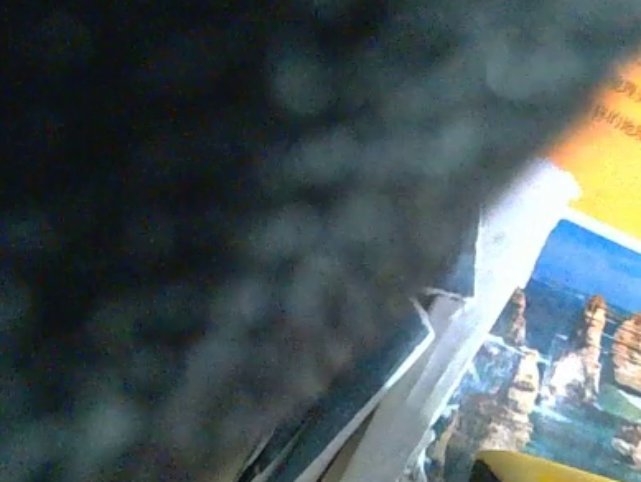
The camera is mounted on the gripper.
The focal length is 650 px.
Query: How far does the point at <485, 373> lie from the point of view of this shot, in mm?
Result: 110 millimetres
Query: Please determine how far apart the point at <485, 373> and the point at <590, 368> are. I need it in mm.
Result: 19 millimetres
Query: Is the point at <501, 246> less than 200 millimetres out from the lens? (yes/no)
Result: Yes
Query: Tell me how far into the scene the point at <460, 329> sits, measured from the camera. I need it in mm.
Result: 102 millimetres
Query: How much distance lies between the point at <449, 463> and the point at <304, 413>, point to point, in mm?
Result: 28 millimetres
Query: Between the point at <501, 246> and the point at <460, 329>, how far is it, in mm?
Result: 15 millimetres
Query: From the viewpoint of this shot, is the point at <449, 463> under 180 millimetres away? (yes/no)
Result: Yes
